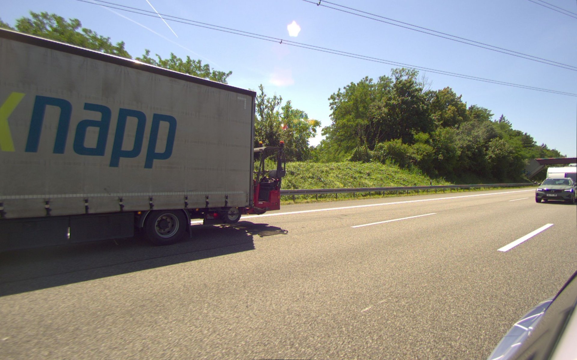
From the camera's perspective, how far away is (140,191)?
6.04 m

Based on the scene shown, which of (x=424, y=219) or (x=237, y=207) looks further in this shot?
(x=424, y=219)

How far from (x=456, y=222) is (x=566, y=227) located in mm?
2893

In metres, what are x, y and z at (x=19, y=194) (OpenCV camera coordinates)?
(-4.31, 0.28, 4.85)

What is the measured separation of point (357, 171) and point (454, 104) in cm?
4037

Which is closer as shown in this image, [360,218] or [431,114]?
[360,218]

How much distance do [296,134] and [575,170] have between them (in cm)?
2502

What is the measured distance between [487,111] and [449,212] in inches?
2867

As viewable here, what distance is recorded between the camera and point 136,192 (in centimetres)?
599

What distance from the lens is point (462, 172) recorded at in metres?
48.5

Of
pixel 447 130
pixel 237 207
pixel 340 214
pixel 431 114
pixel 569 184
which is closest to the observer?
pixel 237 207

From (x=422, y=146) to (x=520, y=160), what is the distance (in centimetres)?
4457

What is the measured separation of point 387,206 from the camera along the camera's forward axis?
1514 cm

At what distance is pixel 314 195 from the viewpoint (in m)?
21.0

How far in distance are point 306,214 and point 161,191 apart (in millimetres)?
6617

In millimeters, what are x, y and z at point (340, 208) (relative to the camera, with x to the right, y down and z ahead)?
(2607, 1428, 13899)

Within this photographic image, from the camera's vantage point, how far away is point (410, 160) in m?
39.2

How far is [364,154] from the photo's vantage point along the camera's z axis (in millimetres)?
39818

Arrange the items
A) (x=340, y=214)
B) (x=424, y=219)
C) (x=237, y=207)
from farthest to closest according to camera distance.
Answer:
(x=340, y=214), (x=424, y=219), (x=237, y=207)

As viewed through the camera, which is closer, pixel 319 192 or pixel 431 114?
pixel 319 192

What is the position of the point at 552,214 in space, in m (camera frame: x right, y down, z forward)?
(11.01, 1.49, 12.24)

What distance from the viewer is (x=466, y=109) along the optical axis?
5685 cm

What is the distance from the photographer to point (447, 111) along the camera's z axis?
183 ft
